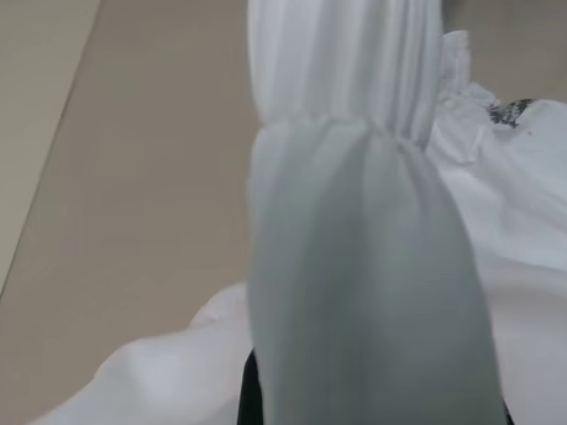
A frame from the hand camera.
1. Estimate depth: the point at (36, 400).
20.7 cm
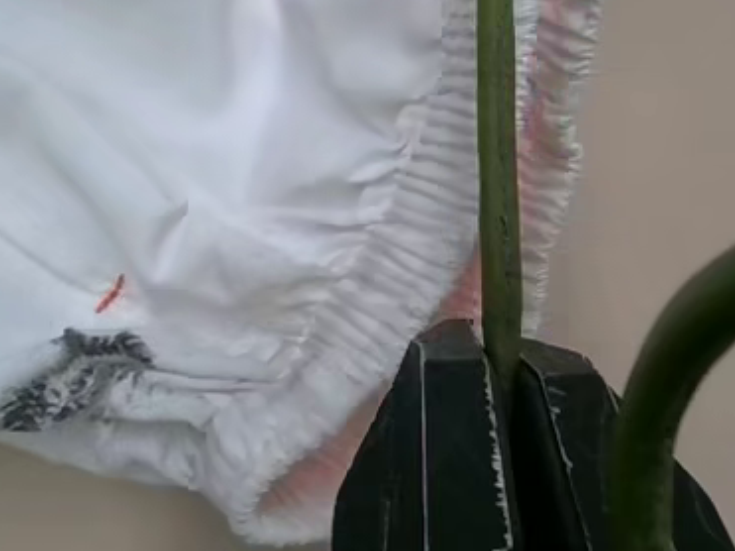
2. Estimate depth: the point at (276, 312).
12.8 cm
